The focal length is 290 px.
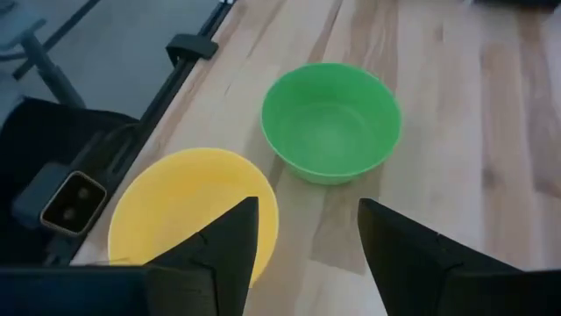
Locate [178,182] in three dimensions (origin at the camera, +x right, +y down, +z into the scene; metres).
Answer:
(-0.087, 0.018, 0.237)

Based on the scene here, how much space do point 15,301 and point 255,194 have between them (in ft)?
0.64

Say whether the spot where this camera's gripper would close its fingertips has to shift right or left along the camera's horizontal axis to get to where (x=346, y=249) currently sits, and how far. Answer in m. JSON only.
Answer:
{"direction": "right", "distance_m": 0.042}

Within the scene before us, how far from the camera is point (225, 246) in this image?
0.221 ft

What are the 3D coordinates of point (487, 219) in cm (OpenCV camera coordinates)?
(17.6, 5.0, 24.1)

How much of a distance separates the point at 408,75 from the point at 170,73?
284 millimetres

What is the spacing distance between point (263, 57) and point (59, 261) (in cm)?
28.5

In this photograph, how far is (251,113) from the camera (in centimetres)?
30.1

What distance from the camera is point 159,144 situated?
0.29 meters

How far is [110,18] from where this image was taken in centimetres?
166.5

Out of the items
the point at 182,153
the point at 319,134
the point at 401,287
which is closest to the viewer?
the point at 401,287

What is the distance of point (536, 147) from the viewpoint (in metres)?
0.27

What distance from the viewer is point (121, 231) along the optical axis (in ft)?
0.67

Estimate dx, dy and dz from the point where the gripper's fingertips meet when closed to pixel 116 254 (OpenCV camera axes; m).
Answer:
(-0.124, 0.046, 0.083)

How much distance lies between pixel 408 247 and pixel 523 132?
302 mm

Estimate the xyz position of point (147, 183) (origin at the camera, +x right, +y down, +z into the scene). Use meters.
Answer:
(-0.104, 0.017, 0.219)

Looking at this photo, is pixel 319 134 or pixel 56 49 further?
pixel 56 49

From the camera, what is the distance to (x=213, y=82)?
324mm

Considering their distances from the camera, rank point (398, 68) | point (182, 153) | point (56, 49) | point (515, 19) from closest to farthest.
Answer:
point (182, 153), point (398, 68), point (515, 19), point (56, 49)

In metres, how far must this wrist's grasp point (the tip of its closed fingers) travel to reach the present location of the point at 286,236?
0.14

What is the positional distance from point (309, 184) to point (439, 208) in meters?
0.12

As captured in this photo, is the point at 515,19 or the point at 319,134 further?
the point at 515,19

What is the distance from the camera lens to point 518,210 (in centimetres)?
24.4

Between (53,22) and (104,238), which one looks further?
(53,22)

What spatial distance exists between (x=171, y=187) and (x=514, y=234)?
0.29 metres

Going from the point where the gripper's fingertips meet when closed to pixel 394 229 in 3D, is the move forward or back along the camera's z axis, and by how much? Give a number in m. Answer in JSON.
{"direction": "back", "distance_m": 0.031}

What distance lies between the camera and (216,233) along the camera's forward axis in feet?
0.24
